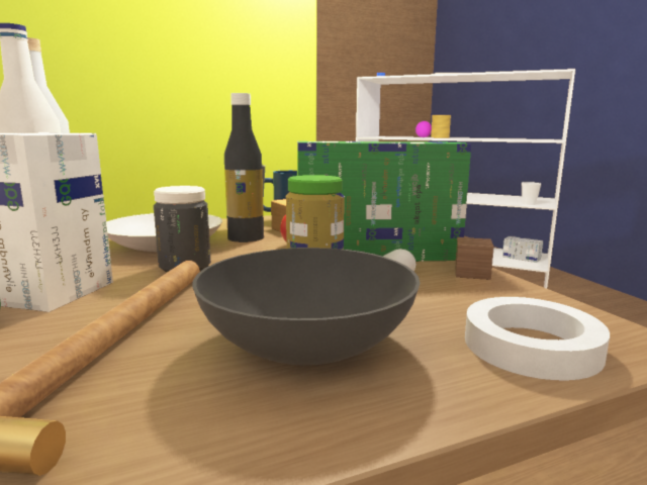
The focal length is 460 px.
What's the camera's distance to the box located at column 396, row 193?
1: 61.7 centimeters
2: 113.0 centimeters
1: 61.7 centimeters
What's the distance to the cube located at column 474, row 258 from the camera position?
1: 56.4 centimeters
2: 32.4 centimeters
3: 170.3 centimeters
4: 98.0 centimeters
1: 56.4 centimeters
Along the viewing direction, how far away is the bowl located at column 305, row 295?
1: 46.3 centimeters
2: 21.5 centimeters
1: 46.3 centimeters
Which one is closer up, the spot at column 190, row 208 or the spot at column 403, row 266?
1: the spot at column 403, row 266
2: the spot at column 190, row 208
1: the spot at column 403, row 266
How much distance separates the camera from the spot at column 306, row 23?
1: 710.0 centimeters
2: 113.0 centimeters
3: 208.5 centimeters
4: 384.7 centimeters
2: 113.0 centimeters
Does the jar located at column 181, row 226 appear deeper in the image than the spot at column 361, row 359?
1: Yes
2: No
1: Yes
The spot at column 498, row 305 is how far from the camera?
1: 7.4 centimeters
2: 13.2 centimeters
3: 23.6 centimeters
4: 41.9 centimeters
4: 41.9 centimeters
